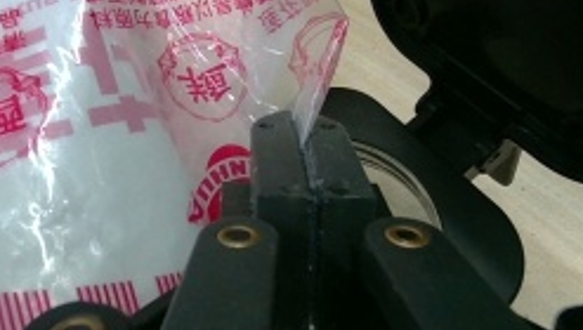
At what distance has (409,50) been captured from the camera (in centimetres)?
13.2

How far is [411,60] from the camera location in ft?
0.433

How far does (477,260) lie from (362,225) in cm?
4.9

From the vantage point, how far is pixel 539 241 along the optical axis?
0.644 feet

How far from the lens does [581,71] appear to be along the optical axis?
0.313ft

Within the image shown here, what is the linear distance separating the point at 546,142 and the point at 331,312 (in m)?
0.063

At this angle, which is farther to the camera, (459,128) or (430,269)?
(459,128)

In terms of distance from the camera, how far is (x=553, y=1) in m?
0.091

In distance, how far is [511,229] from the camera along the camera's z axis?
11.9 centimetres

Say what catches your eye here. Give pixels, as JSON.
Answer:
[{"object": "bag", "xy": [22, 76]}]

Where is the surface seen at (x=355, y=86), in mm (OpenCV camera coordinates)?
(29, -37, 241)

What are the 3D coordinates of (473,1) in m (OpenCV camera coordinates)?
(0.037, -0.034, 0.107)

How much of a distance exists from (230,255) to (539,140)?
0.254 feet

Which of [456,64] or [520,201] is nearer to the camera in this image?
[456,64]

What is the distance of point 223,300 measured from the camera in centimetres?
6.1

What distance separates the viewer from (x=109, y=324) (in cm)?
6.0

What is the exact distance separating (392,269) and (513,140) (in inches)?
2.64

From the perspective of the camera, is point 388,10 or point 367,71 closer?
point 388,10
